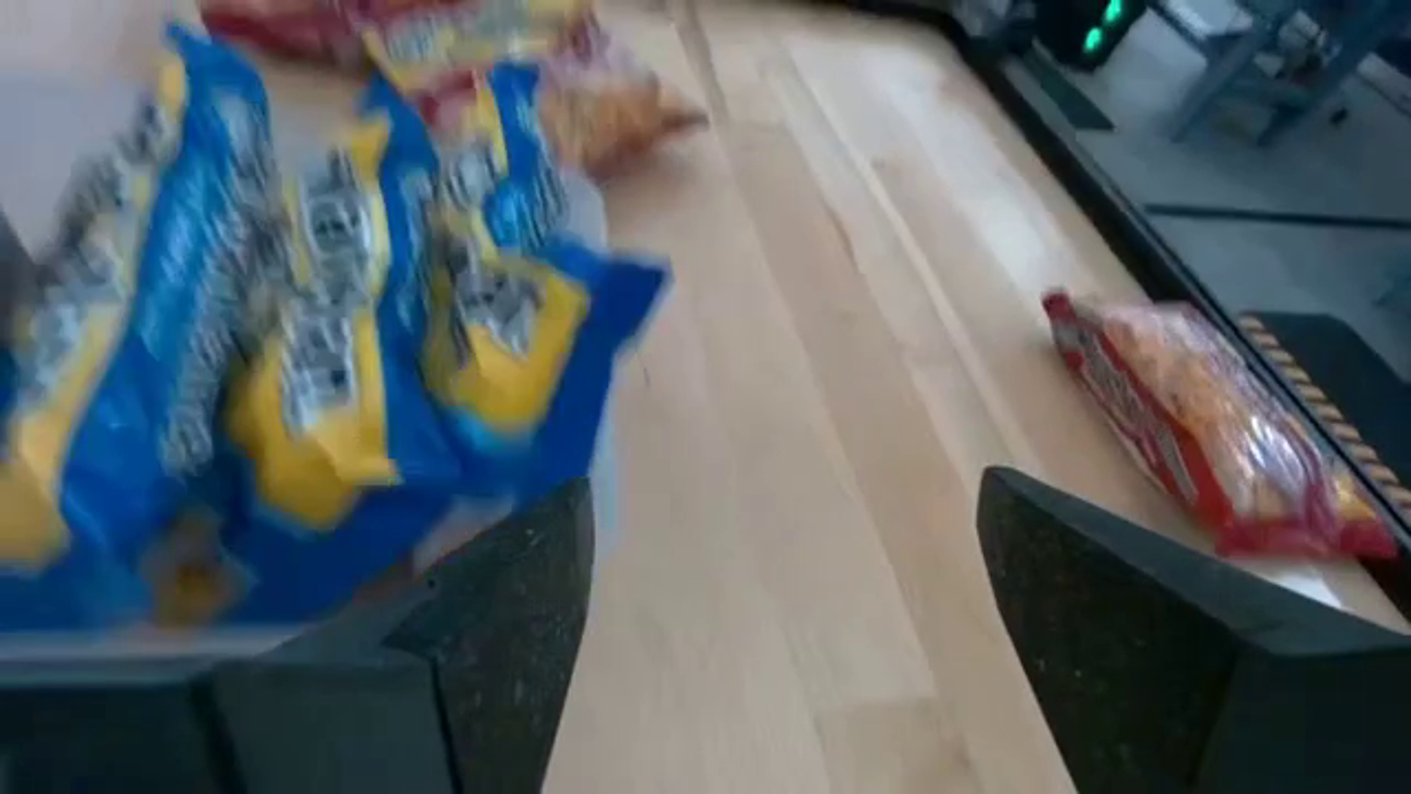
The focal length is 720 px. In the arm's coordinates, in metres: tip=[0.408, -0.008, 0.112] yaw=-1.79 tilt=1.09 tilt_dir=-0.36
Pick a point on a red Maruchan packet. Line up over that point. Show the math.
Red Maruchan packet: pixel (1218, 442)
Where the gripper would land: (633, 742)
Gap right in the image: about 0.222 m
Gap up in the image: about 0.114 m
Image right, in the arm's axes = (cos(yaw), sin(yaw)) = (cos(-1.79), sin(-1.79)) = (-0.217, -0.976)
Image up, in the arm's axes = (-sin(yaw), cos(yaw)) = (0.976, -0.217)
Move = gap right * image right + gap up * image up = 0.222 * (-0.217, -0.976) + 0.114 * (0.976, -0.217) = (0.063, -0.241) m
Goal = tip + move = (0.408, -0.008) + (0.063, -0.241) = (0.471, -0.249) m
Distance to move = sqrt(0.063^2 + (-0.241)^2) = 0.249 m
Lined up already (within 0.02 m)? 0.249 >= 0.02, so no
